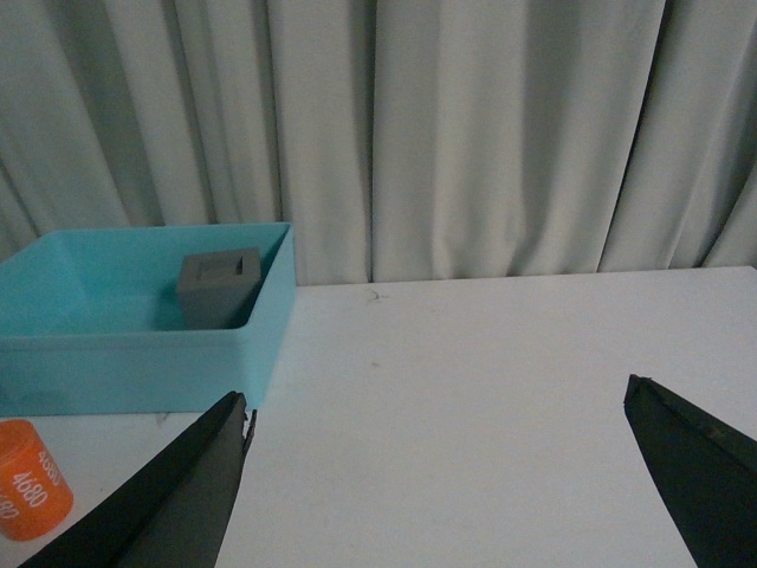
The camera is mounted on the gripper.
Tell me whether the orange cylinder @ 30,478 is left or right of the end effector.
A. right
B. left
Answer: B
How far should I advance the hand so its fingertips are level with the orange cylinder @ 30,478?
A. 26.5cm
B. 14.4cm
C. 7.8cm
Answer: B
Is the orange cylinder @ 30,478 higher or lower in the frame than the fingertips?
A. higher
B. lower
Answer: B
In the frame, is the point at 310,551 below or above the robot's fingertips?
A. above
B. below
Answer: B
